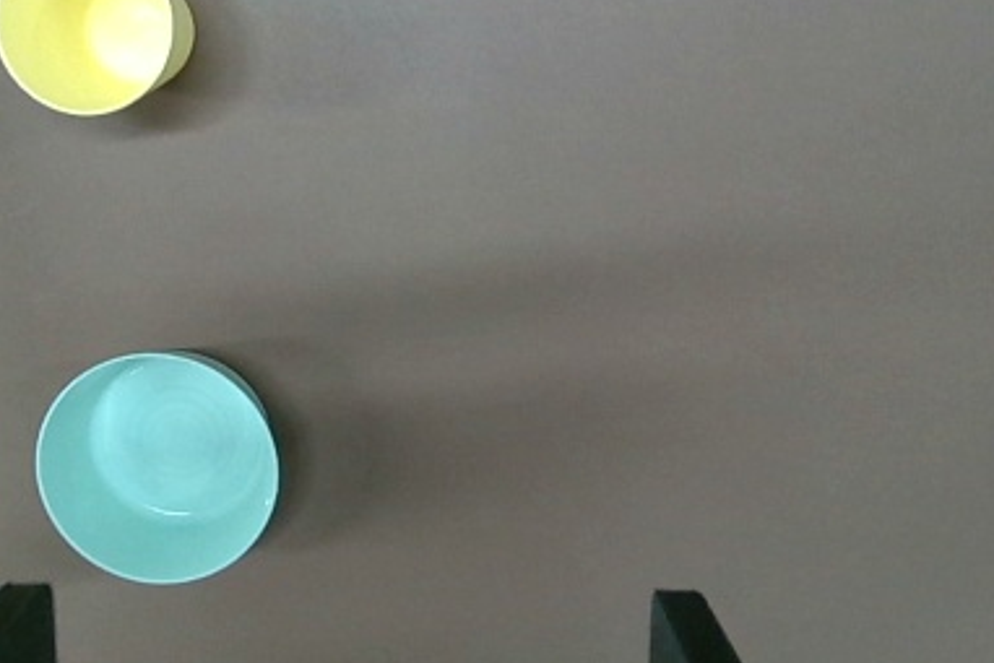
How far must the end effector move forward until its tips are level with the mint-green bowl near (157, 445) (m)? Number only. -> 0.365
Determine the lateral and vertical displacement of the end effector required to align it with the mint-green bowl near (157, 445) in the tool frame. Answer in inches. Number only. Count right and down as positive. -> [-5.2, 3.5]
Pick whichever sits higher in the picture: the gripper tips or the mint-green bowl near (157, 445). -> the mint-green bowl near (157, 445)
